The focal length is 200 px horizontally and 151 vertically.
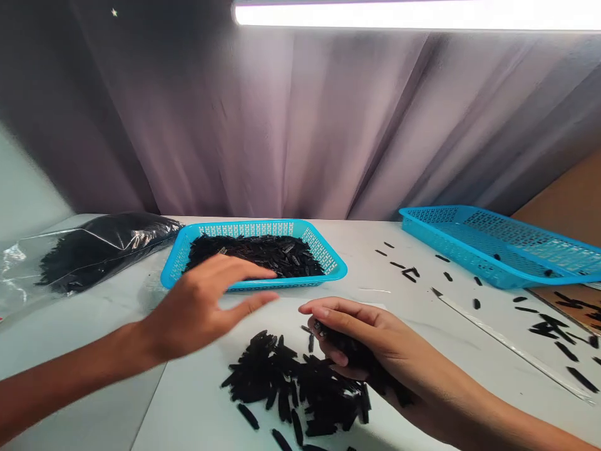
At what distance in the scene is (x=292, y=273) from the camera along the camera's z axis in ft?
1.124

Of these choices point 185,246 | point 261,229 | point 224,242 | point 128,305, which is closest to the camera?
point 128,305

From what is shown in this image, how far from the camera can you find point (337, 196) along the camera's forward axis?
536 millimetres

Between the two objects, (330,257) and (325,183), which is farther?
(325,183)

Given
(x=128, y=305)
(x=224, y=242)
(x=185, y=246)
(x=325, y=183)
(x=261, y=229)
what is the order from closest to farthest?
1. (x=128, y=305)
2. (x=185, y=246)
3. (x=224, y=242)
4. (x=261, y=229)
5. (x=325, y=183)

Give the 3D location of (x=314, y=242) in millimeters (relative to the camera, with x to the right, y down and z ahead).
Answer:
(25, 45, 411)

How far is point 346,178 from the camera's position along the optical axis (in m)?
0.493

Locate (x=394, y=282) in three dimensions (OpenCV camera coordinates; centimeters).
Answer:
(15.6, 13.2, 39.7)

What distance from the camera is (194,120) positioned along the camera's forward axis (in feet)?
1.241

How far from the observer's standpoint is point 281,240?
427mm

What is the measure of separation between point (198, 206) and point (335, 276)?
0.450m

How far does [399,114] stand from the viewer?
0.422 metres

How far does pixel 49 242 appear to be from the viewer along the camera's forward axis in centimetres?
26.8

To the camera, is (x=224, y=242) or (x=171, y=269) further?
(x=224, y=242)

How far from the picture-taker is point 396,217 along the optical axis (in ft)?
1.994

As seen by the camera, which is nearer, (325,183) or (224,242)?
(224,242)

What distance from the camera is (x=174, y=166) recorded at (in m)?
0.435

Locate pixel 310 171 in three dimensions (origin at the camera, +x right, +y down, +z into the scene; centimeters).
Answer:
(2.2, -17.8, 50.3)

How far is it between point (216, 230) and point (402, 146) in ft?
1.477

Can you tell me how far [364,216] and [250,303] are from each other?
495mm

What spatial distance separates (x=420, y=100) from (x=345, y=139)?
136 millimetres

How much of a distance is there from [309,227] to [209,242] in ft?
0.711

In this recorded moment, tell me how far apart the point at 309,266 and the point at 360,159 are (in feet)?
1.037
